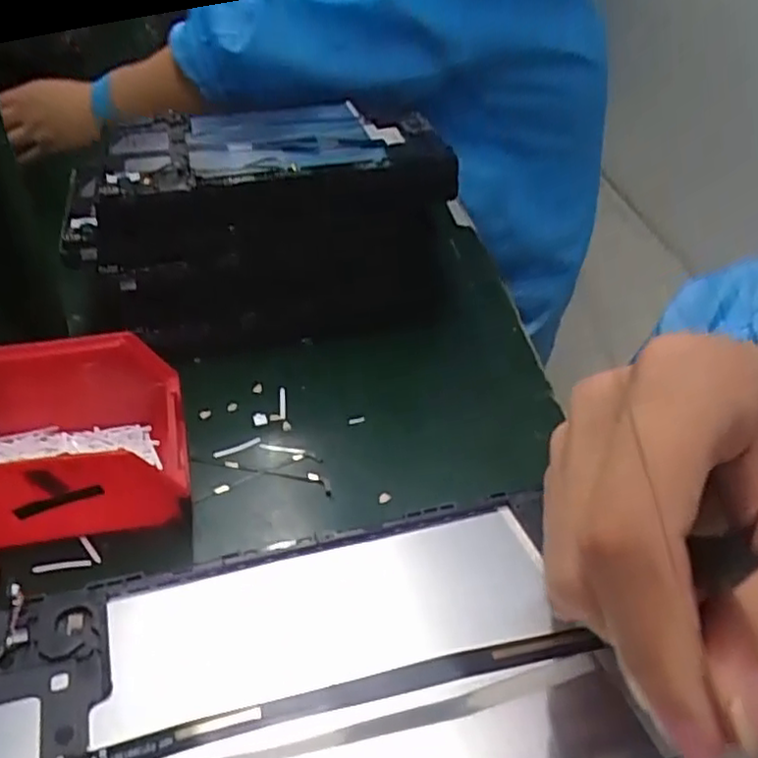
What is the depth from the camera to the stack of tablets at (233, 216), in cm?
54.6
